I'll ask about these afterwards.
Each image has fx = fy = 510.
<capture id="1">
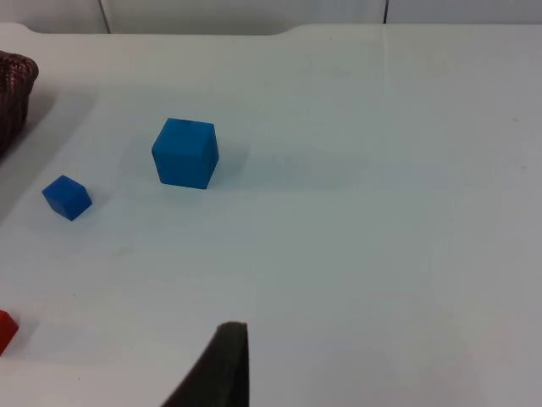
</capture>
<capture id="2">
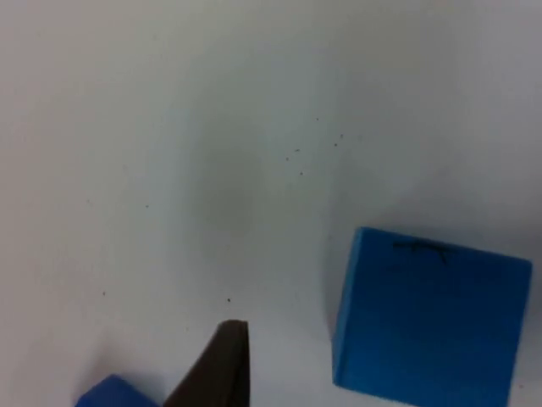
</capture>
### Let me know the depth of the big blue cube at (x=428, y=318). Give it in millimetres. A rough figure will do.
152

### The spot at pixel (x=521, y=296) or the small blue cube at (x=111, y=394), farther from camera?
small blue cube at (x=111, y=394)

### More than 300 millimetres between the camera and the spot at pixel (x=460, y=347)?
No

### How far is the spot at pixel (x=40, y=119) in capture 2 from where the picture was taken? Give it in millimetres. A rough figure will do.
225

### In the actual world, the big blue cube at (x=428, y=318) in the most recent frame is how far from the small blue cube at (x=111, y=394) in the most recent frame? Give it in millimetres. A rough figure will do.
125

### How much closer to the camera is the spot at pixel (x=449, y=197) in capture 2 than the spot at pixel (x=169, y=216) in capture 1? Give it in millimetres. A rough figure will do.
310

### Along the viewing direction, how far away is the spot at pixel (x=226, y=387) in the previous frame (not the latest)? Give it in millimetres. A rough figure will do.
88

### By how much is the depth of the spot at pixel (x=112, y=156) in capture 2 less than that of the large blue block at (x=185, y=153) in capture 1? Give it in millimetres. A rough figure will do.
278

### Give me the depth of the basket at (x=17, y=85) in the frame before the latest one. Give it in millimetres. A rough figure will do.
537

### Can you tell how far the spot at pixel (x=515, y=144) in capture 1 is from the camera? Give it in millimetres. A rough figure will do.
558

